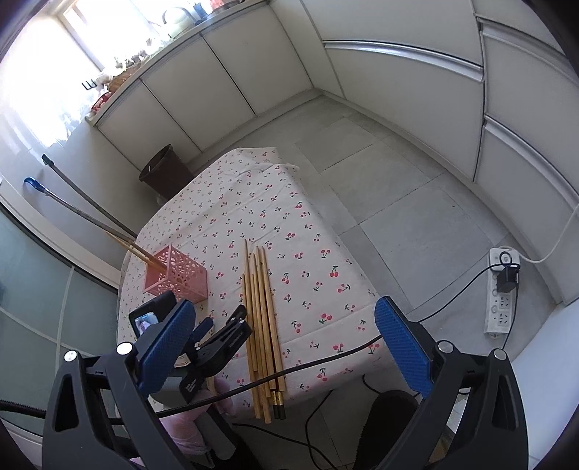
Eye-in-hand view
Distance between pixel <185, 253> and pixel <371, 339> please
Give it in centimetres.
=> 43.3 centimeters.
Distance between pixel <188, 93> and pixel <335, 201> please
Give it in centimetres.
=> 100.8 centimeters.
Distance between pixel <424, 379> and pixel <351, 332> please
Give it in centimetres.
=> 21.1 centimeters.
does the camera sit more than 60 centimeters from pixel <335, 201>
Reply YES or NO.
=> YES.
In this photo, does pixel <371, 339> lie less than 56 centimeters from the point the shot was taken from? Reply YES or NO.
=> YES.
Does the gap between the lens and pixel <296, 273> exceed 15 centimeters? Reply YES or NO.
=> YES.
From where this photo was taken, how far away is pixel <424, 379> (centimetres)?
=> 5.7 centimeters.
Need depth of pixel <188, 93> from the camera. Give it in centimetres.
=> 97.2 centimeters.
